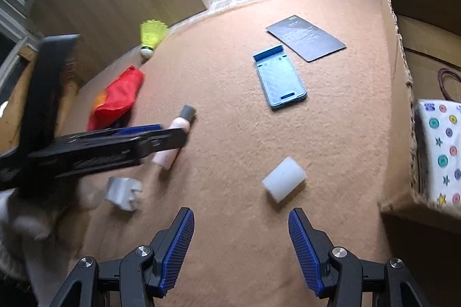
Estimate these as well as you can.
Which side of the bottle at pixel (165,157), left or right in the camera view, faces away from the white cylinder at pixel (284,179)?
Left
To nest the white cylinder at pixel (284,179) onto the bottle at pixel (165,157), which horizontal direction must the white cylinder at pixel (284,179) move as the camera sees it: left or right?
Left
